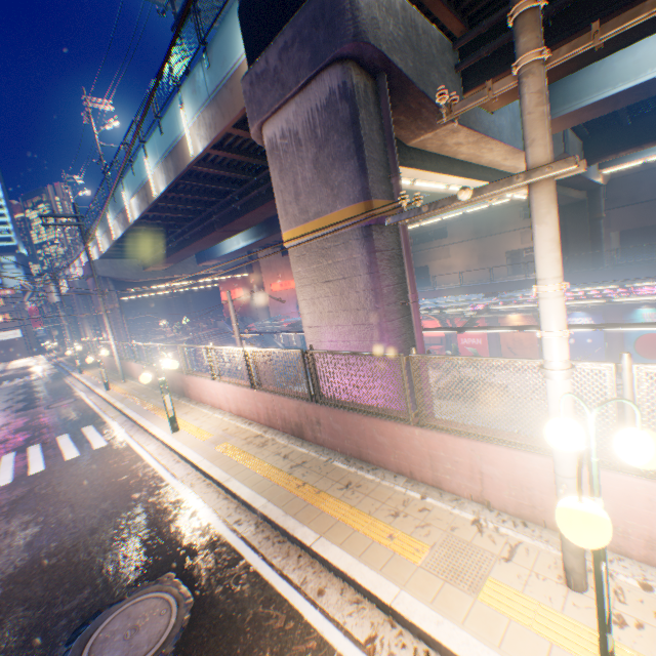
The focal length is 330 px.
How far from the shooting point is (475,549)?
407cm

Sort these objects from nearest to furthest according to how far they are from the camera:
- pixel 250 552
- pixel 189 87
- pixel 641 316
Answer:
pixel 250 552 < pixel 189 87 < pixel 641 316

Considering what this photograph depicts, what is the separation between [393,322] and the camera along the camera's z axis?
7609 millimetres

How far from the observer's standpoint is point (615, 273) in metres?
20.6

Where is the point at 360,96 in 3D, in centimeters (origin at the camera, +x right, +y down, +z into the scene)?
(67, -479, 680)

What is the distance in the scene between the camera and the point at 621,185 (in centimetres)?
3428

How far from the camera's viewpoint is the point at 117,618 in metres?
4.27

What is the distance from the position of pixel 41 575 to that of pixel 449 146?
44.8 ft

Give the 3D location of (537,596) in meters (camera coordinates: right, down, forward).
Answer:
(2.18, 2.78, 3.40)

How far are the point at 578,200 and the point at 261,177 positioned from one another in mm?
26159

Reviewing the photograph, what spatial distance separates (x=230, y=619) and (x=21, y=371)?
48392mm

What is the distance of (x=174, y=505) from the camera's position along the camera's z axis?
6492 mm

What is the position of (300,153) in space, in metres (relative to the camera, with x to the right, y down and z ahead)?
(-0.66, -4.22, 7.92)

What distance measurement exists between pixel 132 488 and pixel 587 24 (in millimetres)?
14141

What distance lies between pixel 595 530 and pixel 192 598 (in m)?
4.81

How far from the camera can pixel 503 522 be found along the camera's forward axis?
4.38 meters

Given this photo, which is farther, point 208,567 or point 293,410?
point 293,410

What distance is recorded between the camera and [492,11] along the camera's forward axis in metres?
8.04

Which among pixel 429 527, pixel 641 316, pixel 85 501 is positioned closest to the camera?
pixel 429 527

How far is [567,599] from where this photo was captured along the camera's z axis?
3.32m

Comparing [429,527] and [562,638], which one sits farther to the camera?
[429,527]

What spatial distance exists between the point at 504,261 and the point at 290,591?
48.0 m

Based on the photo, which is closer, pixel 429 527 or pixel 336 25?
pixel 429 527
